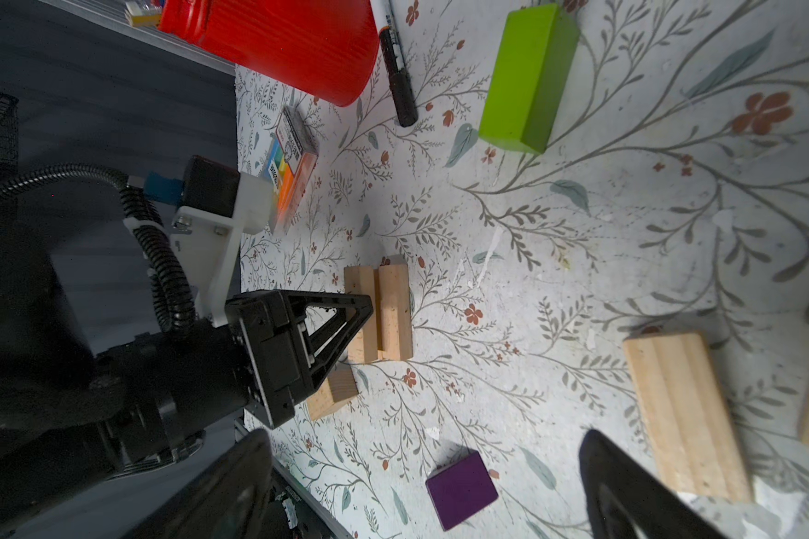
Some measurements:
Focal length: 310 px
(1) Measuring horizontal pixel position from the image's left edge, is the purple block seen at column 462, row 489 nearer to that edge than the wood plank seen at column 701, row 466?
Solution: yes
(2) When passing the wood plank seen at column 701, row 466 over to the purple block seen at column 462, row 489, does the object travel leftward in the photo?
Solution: yes
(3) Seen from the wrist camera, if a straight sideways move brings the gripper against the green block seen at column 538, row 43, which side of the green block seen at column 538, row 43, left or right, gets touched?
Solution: left
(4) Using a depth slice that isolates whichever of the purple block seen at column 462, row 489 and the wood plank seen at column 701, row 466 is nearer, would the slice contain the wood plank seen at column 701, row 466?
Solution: yes
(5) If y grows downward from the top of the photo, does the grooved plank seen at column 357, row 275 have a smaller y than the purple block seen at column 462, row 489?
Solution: yes
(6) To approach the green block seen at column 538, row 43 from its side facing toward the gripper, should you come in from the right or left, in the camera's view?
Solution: left
